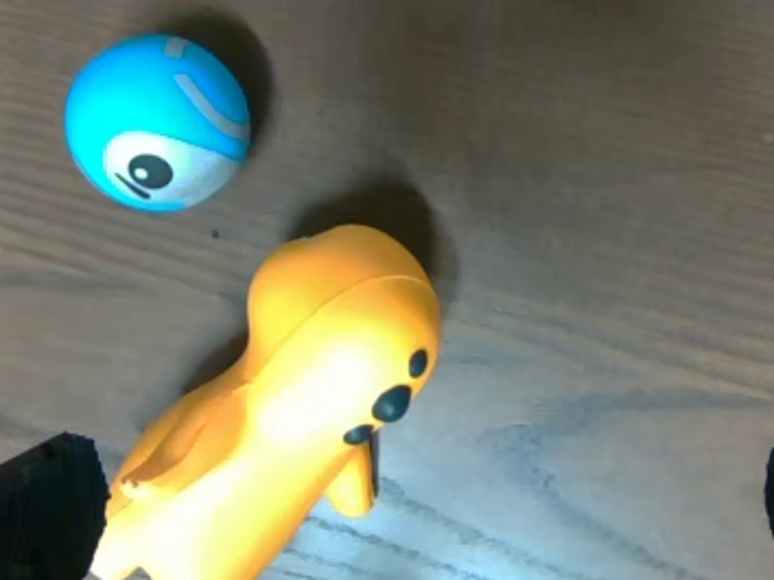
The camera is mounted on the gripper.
Does the yellow duck-like toy near (259, 445) come before or after the image centre in a right-to-left scan?
after

If you read the image row by row starting at the top edge, which of the yellow duck-like toy near (259, 445) or the blue ball toy near (156, 123) comes up first?
the blue ball toy

Panning which way, left or right, would carry the yellow duck-like toy near (259, 445) out of view before it ever reaches the centre?
right

